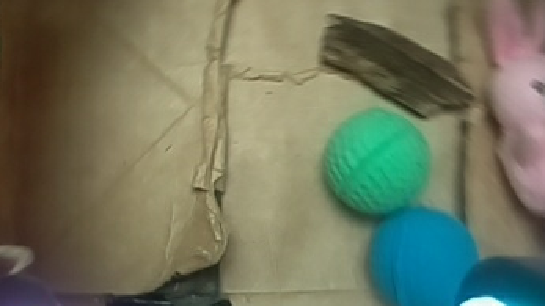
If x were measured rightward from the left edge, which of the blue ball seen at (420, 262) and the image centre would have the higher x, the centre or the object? the object
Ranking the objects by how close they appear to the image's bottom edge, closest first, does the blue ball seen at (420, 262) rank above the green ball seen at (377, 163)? yes
